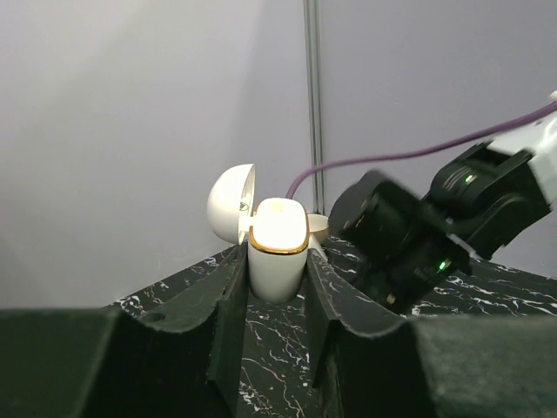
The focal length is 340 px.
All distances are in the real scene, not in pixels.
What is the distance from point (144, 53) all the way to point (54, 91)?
18.1 centimetres

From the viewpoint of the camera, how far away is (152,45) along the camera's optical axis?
0.662 m

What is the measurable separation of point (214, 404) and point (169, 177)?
72.4 centimetres

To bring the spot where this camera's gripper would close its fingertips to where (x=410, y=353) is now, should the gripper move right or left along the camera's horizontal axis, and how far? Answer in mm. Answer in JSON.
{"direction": "right", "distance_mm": 16}

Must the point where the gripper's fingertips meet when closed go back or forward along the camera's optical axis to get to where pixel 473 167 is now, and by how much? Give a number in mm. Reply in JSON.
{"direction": "forward", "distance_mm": 132}

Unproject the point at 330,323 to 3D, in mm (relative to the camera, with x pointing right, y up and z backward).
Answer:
(10, -23, -70)

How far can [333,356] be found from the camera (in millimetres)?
66

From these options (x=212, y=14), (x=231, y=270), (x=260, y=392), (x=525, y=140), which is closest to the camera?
(x=231, y=270)

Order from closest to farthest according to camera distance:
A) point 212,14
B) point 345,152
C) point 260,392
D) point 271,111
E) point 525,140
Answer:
point 525,140 → point 260,392 → point 212,14 → point 271,111 → point 345,152

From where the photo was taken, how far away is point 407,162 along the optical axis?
866 millimetres

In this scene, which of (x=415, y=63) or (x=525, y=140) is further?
(x=415, y=63)

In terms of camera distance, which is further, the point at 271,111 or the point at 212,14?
the point at 271,111

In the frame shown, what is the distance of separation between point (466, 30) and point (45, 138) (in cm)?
83.0

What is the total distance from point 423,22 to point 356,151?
35.2 cm

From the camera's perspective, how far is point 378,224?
10.84 inches

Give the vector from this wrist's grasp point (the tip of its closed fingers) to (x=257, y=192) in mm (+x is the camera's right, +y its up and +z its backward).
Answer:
(-61, 73, -798)

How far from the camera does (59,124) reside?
581 mm

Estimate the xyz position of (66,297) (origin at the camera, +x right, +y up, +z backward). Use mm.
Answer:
(-413, -165, -651)

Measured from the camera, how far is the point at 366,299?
8.9 cm

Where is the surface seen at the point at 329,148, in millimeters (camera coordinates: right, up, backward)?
(152, 195, -1037)

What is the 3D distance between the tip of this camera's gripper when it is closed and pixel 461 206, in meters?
0.191

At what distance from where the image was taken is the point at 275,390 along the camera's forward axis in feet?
1.577

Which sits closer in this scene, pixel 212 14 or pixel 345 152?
pixel 212 14

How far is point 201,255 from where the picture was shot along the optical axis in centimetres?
85.9

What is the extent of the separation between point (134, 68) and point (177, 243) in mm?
386

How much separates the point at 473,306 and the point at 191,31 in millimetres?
778

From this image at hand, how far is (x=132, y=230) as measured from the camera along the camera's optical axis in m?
0.716
